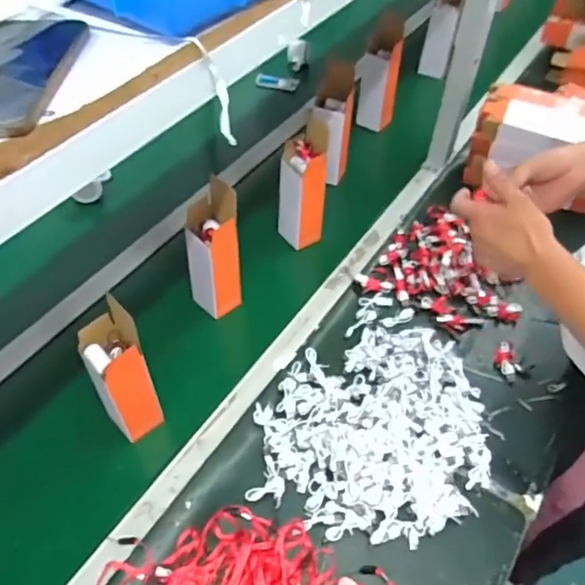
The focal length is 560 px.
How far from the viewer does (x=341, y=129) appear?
1069 millimetres

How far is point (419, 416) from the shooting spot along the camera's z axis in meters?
0.790

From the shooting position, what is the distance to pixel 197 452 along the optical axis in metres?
0.790

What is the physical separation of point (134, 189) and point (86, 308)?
1.247 feet

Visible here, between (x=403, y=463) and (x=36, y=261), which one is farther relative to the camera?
(x=36, y=261)

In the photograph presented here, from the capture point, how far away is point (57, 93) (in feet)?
1.264

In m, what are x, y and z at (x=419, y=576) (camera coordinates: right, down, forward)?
(0.160, 0.359, 0.704)

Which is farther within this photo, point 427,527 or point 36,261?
point 36,261

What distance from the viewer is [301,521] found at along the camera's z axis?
2.364ft

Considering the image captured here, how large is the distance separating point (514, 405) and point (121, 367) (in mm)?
582

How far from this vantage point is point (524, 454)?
802 millimetres

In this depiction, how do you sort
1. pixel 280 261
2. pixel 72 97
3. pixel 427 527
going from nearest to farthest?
pixel 72 97 < pixel 427 527 < pixel 280 261

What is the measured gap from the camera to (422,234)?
3.543 ft

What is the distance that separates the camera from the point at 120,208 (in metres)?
1.199

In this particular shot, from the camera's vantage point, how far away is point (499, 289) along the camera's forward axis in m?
1.013

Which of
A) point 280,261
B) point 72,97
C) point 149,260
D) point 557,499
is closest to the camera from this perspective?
point 72,97

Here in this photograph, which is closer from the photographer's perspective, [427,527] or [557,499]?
[427,527]

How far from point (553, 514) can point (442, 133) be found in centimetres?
75.0

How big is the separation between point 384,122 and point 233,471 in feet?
2.883

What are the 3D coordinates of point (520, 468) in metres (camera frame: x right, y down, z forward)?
(0.322, 0.249, 0.789)

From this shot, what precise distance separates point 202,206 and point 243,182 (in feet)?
0.912

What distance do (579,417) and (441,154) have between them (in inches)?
24.44

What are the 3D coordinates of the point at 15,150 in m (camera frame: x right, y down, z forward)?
(-0.175, -0.090, 0.353)
